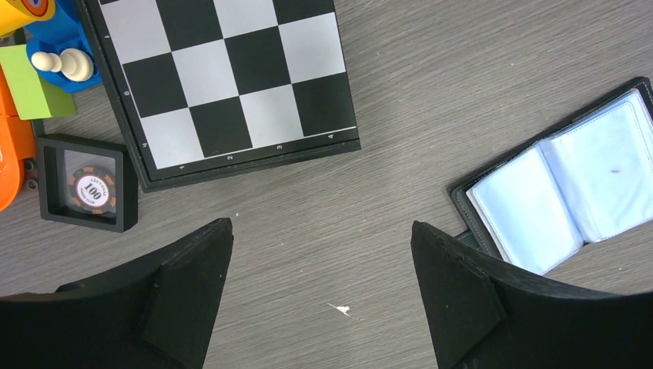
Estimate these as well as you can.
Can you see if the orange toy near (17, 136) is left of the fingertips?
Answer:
Yes.
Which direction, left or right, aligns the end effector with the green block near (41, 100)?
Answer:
Left.
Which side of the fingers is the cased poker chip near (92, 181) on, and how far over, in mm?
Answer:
Left 188 mm.
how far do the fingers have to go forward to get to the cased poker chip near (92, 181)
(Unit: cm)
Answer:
Approx. 9.4 cm.
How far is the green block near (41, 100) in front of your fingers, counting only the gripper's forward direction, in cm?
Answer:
Approx. 11.9 cm.
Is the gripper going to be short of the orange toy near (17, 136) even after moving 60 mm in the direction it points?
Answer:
Yes.
